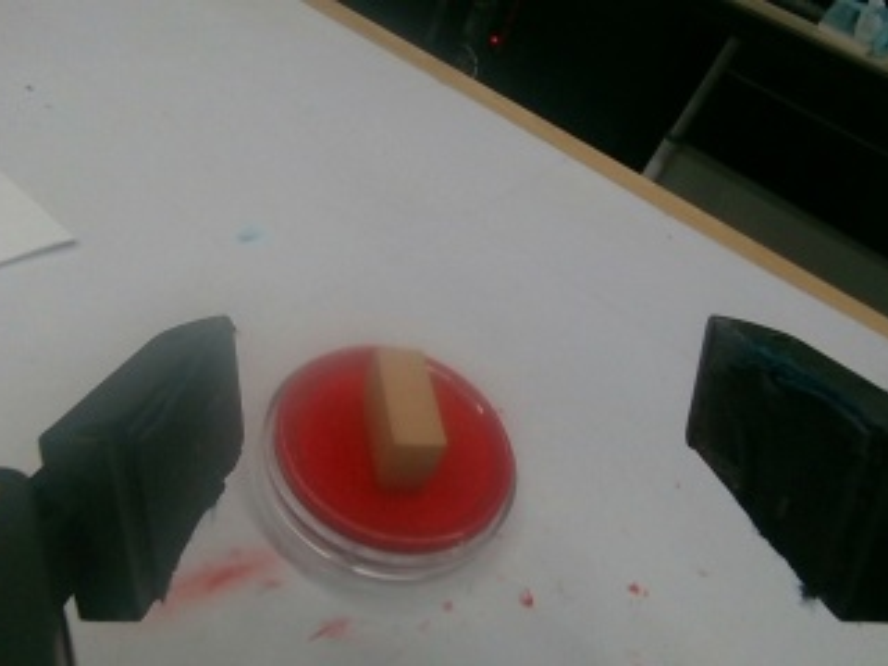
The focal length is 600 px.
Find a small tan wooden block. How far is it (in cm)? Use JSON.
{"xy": [403, 423], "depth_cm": 16.0}
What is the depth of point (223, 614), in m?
0.148
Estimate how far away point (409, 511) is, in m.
0.167
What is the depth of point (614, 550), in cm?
19.8
